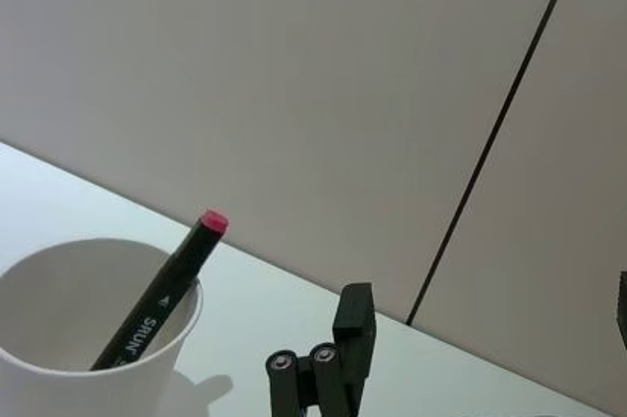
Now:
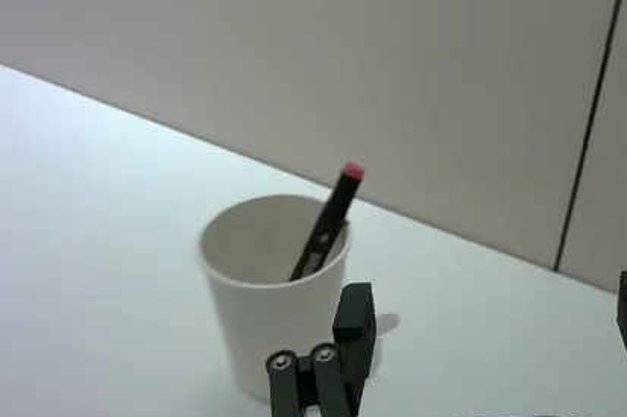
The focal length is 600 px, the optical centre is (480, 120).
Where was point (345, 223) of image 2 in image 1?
[194, 283]
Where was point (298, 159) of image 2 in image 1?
[115, 174]
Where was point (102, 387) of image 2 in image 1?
out of view
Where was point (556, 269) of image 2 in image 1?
[409, 323]
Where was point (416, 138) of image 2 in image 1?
[274, 168]
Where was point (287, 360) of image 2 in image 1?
on the gripper
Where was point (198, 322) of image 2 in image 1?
out of view
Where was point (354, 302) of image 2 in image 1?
on the gripper
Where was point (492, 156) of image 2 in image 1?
[361, 199]
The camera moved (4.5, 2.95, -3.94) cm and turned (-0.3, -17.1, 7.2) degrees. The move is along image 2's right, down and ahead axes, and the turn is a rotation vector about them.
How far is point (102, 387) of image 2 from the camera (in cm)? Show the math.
Match in image 1: out of view, so can't triangulate
Depth by eye ≈ 38.4 cm
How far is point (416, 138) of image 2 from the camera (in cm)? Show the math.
Match in image 1: (274, 168)
Lens distortion: small
With the camera's turn undone = (274, 168) rotated by (0.3, 17.1, -7.2) degrees = (467, 176)
Parallax in x = 467 - 416 = 51 px
Pixels from centre = 467 - 480 = -13 px
Depth = (focal length × move right - pixels from centre × move ahead) / parallax = (600 × 4.5 - (-13) × (-3.94)) / 51 = (2700 - 51.22) / 51 = 2648.78 / 51 = 51.9 cm
